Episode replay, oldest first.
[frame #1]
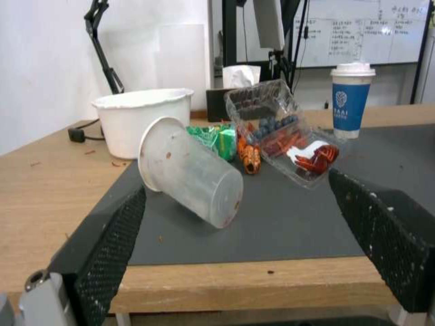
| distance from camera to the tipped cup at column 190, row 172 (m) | 0.263 |
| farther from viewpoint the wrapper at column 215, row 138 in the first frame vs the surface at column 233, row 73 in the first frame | surface at column 233, row 73 in the first frame |
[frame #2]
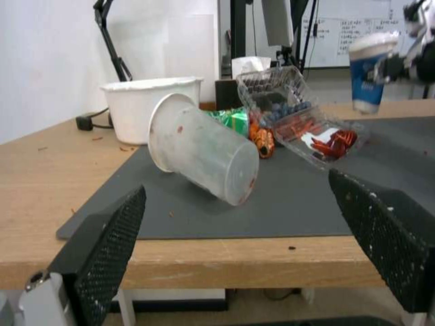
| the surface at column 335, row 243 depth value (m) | 0.198 |
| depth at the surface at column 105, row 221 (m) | 0.087 |
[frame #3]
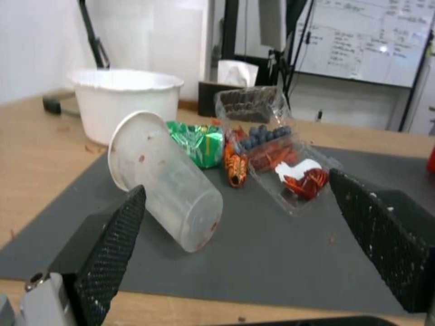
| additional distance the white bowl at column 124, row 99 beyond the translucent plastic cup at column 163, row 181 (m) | 0.156 |
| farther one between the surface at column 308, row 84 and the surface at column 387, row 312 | surface at column 308, row 84 |
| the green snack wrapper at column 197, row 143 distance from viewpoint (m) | 0.378 |
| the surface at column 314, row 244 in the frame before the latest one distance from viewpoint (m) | 0.197 |
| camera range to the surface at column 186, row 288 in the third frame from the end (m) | 0.204 |
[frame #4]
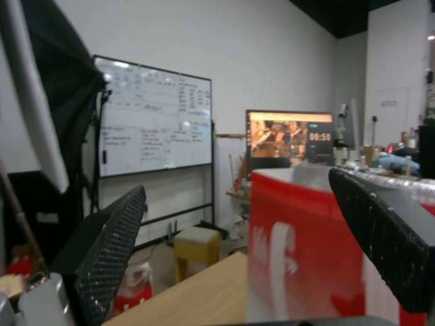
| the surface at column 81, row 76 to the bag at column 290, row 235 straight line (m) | 1.083 |
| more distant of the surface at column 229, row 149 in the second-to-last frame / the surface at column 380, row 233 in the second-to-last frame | surface at column 229, row 149 in the second-to-last frame |
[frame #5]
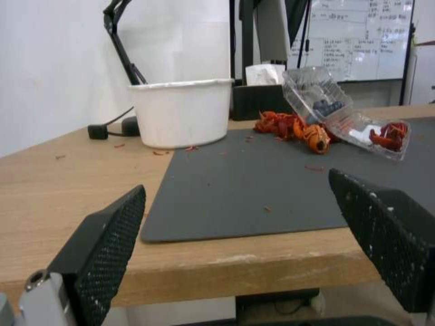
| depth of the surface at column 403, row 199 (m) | 0.084 |
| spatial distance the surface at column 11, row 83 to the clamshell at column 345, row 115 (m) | 0.983 |
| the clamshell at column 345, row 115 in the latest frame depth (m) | 0.440 |
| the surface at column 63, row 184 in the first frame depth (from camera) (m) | 0.397 |
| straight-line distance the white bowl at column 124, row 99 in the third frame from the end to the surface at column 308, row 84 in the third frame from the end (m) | 2.632 |
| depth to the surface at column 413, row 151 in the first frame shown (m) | 0.431 |
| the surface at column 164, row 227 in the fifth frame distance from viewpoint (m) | 0.193 |
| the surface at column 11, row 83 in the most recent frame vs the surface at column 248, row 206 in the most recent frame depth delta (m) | 0.501 |
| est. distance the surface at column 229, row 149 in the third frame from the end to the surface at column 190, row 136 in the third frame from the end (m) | 0.074 |
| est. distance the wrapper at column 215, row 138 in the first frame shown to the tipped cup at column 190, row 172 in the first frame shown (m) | 0.158 |
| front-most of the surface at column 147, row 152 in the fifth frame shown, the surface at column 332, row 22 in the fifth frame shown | surface at column 147, row 152 in the fifth frame shown |
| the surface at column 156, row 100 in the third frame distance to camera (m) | 0.414 |
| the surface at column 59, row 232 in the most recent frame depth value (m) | 0.201 |
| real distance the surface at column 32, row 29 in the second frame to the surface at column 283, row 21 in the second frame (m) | 1.144 |
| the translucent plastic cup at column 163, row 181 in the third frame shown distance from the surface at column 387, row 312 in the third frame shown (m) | 0.232 |
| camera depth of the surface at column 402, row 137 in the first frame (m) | 0.501 |
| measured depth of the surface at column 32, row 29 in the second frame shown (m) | 0.757 |
